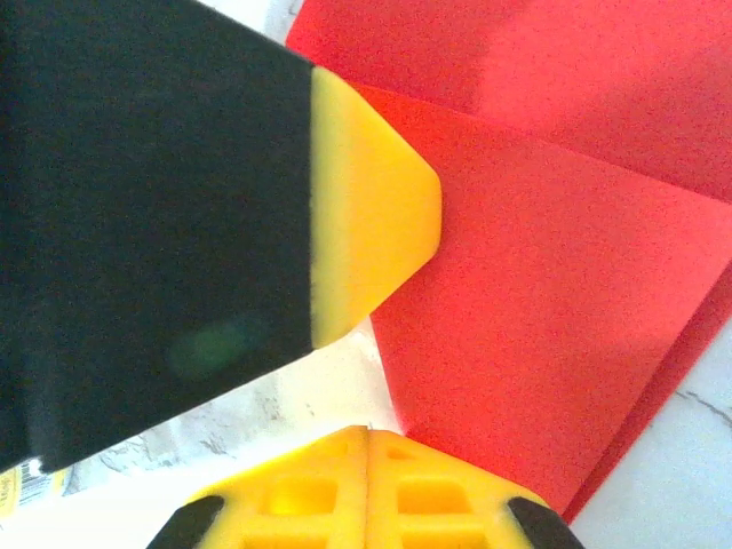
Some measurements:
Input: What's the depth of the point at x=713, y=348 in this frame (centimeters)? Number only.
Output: 7
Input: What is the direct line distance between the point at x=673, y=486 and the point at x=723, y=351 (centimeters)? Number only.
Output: 2
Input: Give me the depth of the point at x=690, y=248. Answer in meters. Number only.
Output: 0.07
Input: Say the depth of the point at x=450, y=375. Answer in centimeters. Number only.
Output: 9
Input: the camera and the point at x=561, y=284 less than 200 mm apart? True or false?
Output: True.
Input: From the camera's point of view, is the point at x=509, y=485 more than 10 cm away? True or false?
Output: False.
